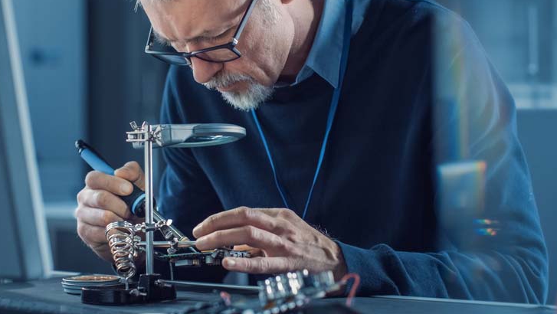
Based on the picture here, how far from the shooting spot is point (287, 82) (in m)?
1.55

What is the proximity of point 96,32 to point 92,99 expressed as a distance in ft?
1.22

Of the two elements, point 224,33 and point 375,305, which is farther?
point 224,33

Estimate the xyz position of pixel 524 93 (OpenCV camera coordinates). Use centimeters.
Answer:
(96, -25, 316)

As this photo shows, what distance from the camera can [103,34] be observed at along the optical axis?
4.40 meters

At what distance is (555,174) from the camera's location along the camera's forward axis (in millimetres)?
1632

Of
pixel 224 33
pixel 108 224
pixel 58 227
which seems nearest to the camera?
pixel 108 224

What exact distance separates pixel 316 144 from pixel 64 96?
3098 millimetres

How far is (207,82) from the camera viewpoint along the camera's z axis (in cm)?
140

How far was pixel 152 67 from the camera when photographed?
14.0 feet

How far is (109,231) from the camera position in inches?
41.4

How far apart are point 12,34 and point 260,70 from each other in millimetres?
584

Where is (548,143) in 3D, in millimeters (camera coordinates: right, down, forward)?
(548, -27, 1652)

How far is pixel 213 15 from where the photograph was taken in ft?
4.25

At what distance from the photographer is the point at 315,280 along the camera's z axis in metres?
0.78

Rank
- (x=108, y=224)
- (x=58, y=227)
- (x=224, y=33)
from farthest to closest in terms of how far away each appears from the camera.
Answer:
(x=58, y=227) → (x=224, y=33) → (x=108, y=224)

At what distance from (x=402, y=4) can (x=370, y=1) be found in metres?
0.06

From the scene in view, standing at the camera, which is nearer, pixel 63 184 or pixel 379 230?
pixel 379 230

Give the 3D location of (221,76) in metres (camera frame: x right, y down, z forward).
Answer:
(-0.10, -0.14, 1.39)

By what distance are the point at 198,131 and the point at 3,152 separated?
23 cm

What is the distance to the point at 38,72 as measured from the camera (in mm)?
4244

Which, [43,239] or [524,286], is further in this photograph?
[524,286]

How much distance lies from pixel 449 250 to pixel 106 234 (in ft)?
1.87
